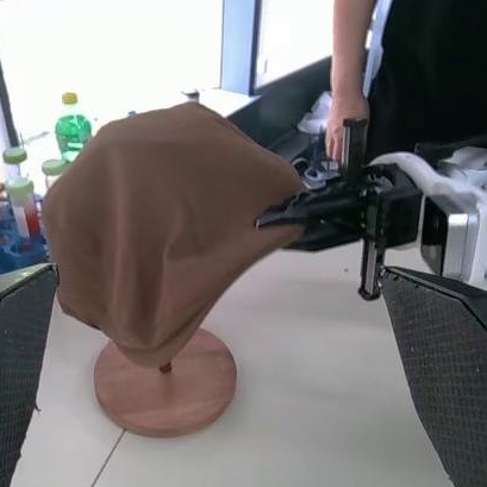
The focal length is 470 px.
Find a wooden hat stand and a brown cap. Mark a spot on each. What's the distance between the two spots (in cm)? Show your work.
Wooden hat stand: at (172, 400), depth ≈ 43.2 cm
Brown cap: at (150, 216), depth ≈ 29.9 cm
Gap across the image ≈ 16.2 cm
Depth gap = 43.2 - 29.9 = 13.3 cm
Total distance = √(gap across the image² + depth gap²) = √(16.2² + 13.3²) = 21.0 cm
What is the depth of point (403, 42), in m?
0.801
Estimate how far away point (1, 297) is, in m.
0.075
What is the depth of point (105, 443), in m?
0.410
